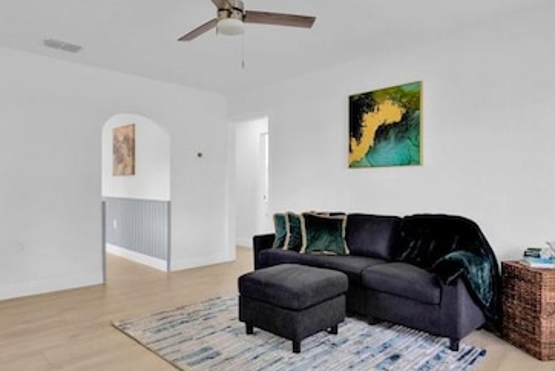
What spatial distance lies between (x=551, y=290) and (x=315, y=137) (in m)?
2.81

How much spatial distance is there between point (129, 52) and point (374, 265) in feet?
10.5

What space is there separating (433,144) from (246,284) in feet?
7.22

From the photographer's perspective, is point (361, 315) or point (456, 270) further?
point (361, 315)

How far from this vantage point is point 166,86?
5.22 meters

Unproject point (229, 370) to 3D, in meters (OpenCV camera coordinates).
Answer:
(-0.31, 1.14, 2.41)

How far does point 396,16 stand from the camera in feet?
10.7

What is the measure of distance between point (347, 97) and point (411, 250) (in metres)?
1.84

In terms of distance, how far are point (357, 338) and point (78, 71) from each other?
402 centimetres

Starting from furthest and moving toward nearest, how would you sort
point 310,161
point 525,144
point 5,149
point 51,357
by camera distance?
point 310,161 → point 5,149 → point 525,144 → point 51,357

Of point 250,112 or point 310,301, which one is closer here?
point 310,301

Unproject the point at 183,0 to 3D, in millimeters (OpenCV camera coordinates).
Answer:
(-707, -1370, 2895)

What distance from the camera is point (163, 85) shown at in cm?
518

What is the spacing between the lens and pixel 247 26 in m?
3.46

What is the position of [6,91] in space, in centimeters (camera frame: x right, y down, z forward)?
(-276, -96, 388)

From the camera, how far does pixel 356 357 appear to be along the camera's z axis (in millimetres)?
2623

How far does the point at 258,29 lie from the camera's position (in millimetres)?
3506

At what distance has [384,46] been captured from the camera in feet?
13.0

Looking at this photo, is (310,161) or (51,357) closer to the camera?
(51,357)

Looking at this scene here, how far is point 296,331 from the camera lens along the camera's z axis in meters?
2.63

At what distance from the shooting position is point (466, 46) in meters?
3.56

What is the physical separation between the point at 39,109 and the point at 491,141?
4434 mm

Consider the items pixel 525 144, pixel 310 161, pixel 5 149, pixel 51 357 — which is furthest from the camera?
pixel 310 161
